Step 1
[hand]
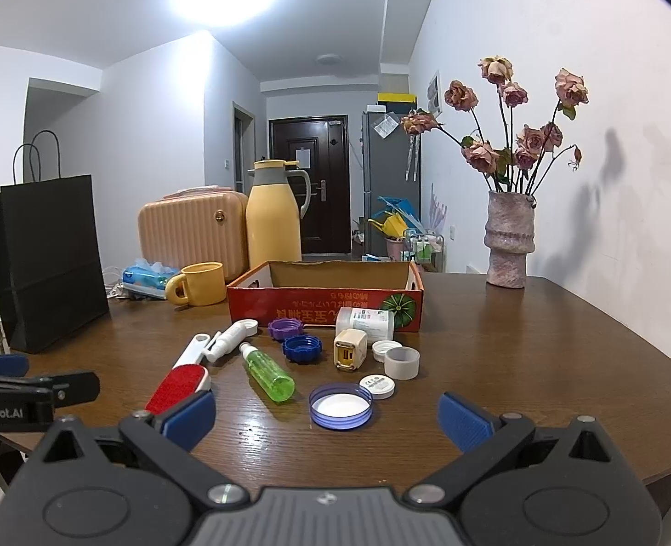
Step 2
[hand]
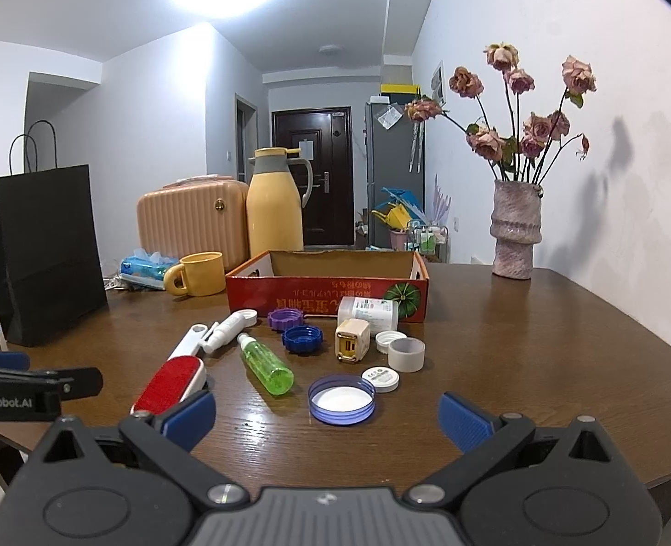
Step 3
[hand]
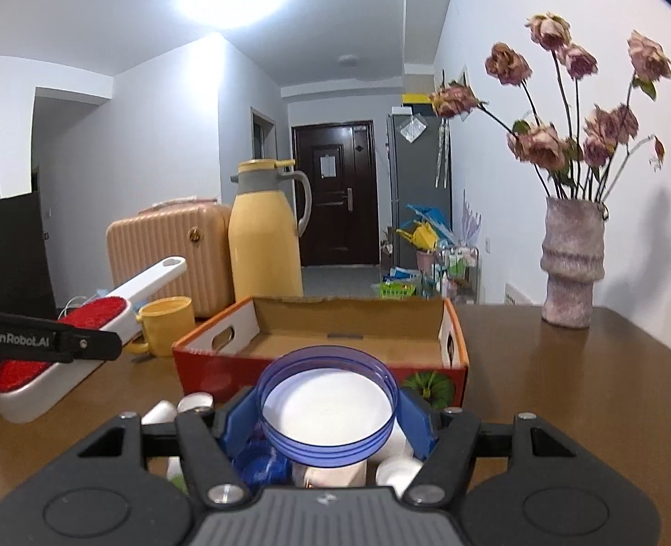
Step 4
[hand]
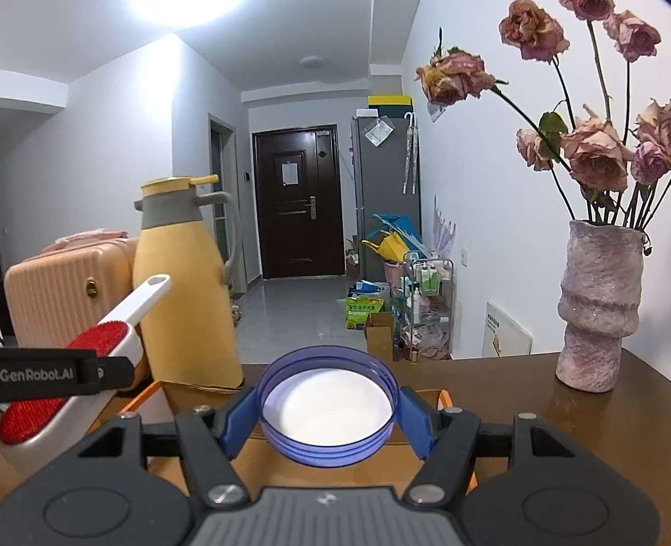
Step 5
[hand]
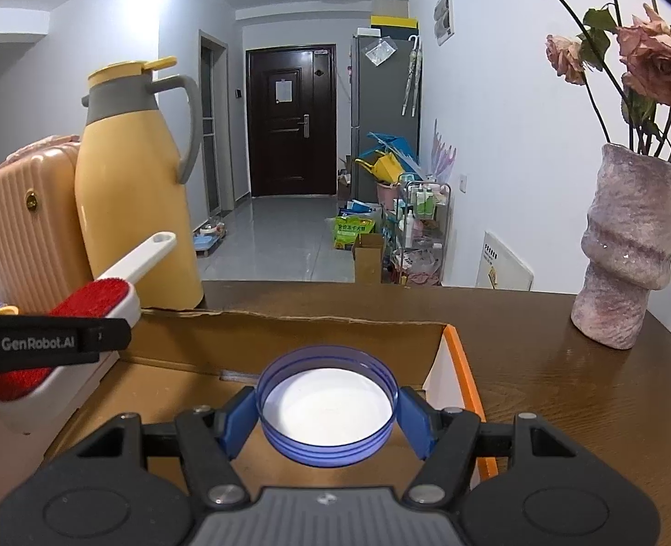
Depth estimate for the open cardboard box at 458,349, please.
21.5 cm
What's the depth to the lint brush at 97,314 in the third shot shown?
19.3 cm
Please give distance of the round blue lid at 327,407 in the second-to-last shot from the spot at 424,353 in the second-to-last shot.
203.6 cm
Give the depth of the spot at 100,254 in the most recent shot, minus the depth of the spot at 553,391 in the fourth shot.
-7.9 cm
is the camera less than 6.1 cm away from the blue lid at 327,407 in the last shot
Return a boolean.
false
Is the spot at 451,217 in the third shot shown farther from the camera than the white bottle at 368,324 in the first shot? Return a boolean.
true
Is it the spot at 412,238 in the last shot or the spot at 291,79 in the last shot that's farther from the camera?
the spot at 291,79 in the last shot
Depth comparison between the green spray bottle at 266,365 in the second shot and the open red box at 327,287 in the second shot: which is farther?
the open red box
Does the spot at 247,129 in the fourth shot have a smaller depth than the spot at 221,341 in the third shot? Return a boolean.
false
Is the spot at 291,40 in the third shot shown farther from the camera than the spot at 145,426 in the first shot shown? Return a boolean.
true
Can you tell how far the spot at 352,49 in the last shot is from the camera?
240.6 cm
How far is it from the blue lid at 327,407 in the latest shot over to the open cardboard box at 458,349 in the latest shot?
11.5 cm
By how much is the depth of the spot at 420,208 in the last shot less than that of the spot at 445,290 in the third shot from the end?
35.8 cm
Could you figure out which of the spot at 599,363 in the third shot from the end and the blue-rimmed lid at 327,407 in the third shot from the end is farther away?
the spot at 599,363 in the third shot from the end
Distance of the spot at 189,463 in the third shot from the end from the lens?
6.0 cm
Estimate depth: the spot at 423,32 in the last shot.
218.8 cm
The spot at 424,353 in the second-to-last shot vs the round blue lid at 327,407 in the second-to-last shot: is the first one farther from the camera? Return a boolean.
true
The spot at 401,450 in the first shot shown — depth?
28.2 cm
